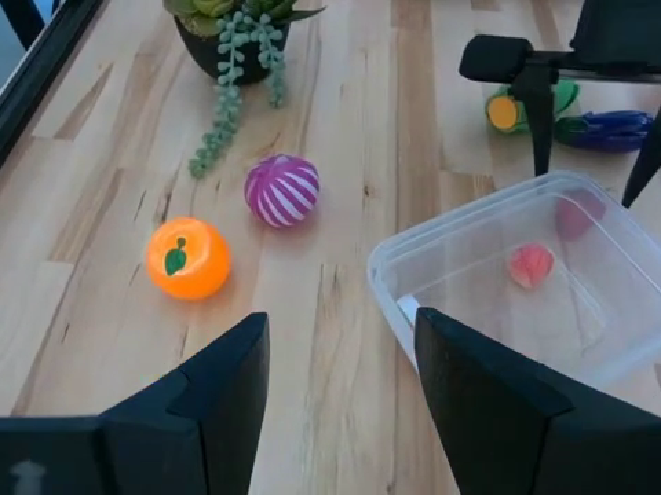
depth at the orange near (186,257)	27 cm
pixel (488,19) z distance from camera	49 cm
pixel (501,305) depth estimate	31 cm
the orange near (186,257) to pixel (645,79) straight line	30 cm
